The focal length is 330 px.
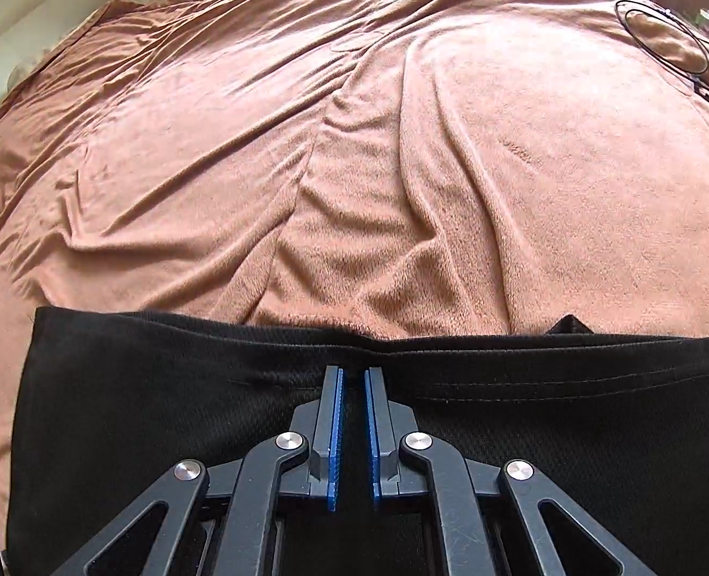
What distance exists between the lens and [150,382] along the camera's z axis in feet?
0.41

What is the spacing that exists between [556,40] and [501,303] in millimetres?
275

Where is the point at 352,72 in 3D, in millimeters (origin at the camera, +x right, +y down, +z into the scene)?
(-2, -156, 206)

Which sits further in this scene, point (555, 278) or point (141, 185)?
point (141, 185)

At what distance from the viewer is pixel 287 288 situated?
0.454 feet

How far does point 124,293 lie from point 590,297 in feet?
0.76

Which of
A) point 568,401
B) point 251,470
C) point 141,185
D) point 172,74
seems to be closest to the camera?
point 251,470

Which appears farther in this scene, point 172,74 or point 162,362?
point 172,74

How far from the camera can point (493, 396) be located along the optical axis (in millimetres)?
102

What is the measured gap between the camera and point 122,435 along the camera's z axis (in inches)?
4.51

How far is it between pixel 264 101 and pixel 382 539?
25.8cm

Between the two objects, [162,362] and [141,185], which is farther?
[141,185]

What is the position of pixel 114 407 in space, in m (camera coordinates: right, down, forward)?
(-0.115, 0.056, 0.121)

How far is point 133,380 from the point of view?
12.7 cm

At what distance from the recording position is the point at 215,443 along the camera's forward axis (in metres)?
0.11

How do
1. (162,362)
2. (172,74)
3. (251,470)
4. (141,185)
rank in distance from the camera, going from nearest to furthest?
(251,470) → (162,362) → (141,185) → (172,74)

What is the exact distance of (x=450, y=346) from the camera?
108 millimetres

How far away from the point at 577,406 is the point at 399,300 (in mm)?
79

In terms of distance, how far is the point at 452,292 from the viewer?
0.12 m

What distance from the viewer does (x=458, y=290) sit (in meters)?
0.12

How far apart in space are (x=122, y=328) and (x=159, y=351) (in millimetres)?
31

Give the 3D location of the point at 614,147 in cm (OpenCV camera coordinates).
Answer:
(15.5, -8.4, 14.0)

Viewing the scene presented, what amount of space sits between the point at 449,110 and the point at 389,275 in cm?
11.2
